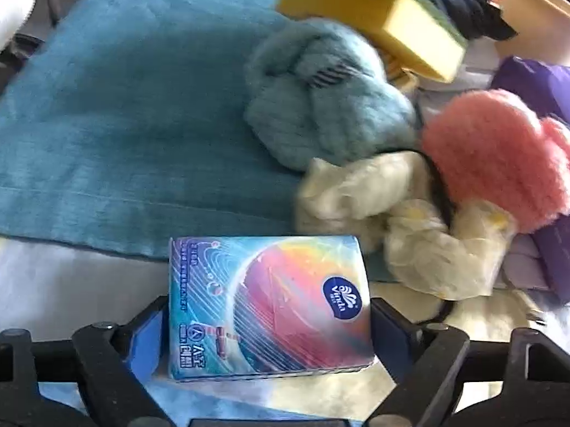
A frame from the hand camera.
Does moving the yellow sponge seen at (377, 18) leftward, as the camera sees it, eat into the gap between it and the small colourful tissue pack seen at (267, 309)?
A. no B. yes
B
Is a leftward move in the image the correct choice for getting from the small colourful tissue pack seen at (267, 309) to the yellow sponge seen at (377, 18)?
A. yes B. no
B
